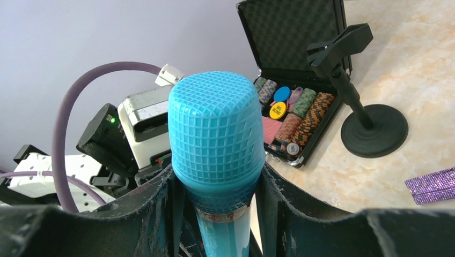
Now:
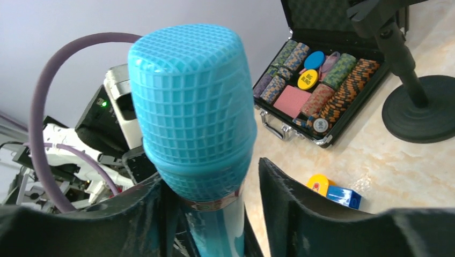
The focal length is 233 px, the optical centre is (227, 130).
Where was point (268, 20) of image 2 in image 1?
[239, 60]
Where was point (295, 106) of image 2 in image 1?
[269, 133]
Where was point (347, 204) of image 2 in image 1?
hidden
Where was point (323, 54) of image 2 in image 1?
[289, 89]
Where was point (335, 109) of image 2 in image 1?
[303, 134]
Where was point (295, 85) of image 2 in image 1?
[267, 115]
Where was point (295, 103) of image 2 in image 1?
[269, 131]
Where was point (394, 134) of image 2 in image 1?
[352, 152]
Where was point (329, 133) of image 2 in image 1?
[300, 155]
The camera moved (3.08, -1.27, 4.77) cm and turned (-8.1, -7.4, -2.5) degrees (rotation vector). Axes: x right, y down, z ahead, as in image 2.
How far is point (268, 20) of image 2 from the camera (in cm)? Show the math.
Match in image 1: (239, 60)
Lens distortion: small
Corrected for the turn = (239, 60) rotated by (8.1, 7.4, 2.5) degrees = (275, 22)
Shift in x = 275 - 268 = 7 px, too small to triangulate
Depth ≈ 67.8 cm
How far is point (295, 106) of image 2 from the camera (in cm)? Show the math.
Match in image 1: (269, 133)
Lens distortion: small
Corrected for the turn = (269, 133) rotated by (8.1, 7.4, 2.5) degrees = (302, 102)
Shift in x = 302 - 295 = 7 px, too small to triangulate
Depth ≈ 51.8 cm
